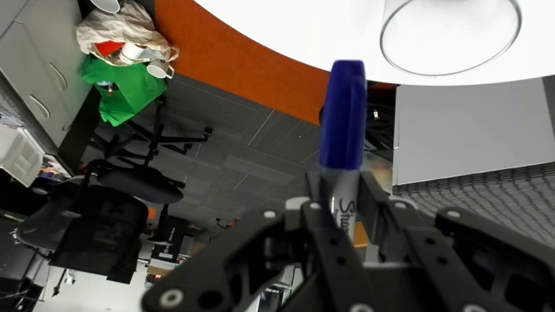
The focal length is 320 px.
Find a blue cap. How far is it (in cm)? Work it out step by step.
Position in the image: (344, 119)
Endpoints: (340, 168), (348, 60)
Size in pixels = √((348 - 340)² + (168 - 60)²) = 108 px
Physical size ≈ 4.6 cm
Depth = focal length · physical size / size in pixels = 320 · 4.6 / 108 = 13.6 cm
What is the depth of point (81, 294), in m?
6.079
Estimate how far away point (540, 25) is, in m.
0.280
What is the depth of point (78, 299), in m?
6.023
